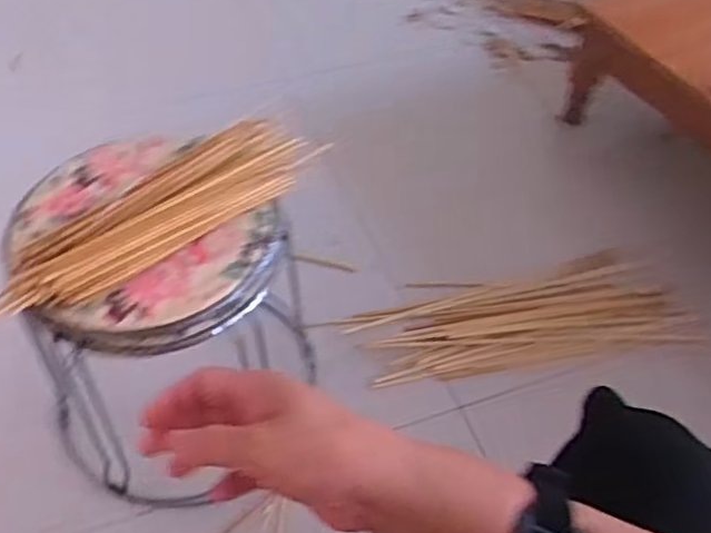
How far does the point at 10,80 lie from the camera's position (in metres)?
1.52

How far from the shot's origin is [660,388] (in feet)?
3.43

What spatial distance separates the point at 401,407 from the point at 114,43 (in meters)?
1.04

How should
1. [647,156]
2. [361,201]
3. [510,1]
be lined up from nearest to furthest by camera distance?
[647,156]
[361,201]
[510,1]

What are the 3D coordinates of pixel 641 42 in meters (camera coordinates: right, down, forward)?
(0.487, -0.381, 1.295)

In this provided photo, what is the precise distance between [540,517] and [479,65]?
1325mm

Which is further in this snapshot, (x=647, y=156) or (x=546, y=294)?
(x=647, y=156)

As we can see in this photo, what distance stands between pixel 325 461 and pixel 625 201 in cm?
108.3

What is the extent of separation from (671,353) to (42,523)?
0.86 metres

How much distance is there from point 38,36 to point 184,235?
999 millimetres

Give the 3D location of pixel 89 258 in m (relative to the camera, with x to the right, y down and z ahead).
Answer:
(-0.255, -0.007, 0.713)

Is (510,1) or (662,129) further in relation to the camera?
(510,1)

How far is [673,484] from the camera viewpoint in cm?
51.0

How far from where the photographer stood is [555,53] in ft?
4.67

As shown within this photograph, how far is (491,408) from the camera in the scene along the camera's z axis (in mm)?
1001

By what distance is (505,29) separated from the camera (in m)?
1.49

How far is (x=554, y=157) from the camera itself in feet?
4.73

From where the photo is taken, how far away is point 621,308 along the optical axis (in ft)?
3.47

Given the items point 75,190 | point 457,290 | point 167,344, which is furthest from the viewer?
point 457,290

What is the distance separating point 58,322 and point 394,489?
0.48 meters

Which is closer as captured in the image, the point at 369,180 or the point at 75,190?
the point at 75,190

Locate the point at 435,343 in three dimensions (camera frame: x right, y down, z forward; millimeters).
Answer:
(113, 109, 1066)

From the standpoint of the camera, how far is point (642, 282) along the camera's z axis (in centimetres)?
115.0
